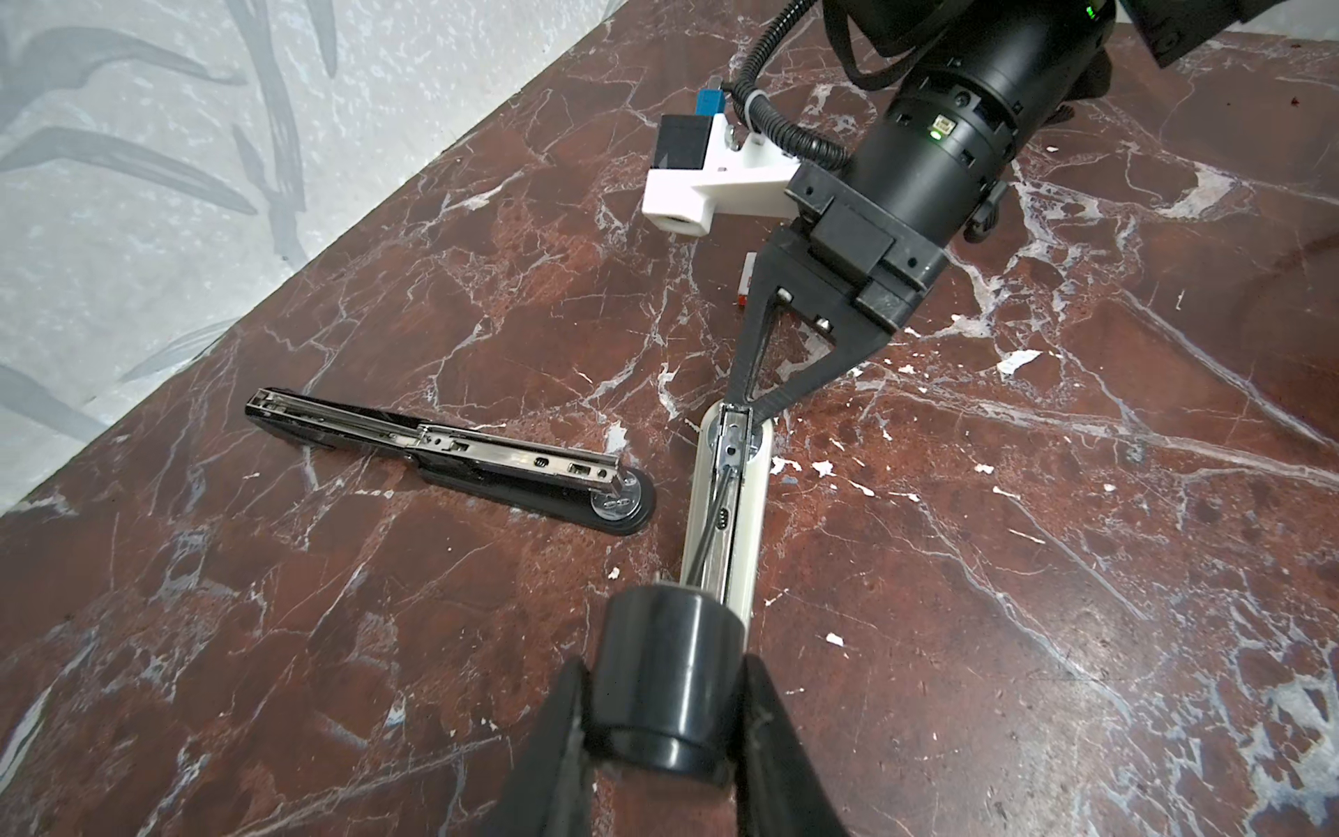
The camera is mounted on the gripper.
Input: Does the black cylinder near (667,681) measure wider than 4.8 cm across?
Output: no
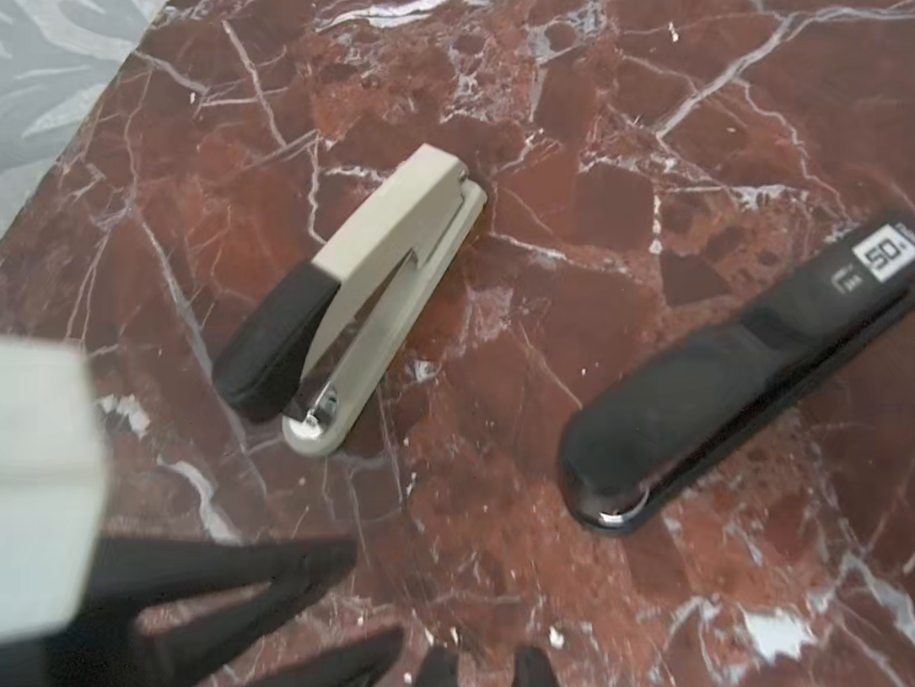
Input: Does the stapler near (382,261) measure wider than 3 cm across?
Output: yes
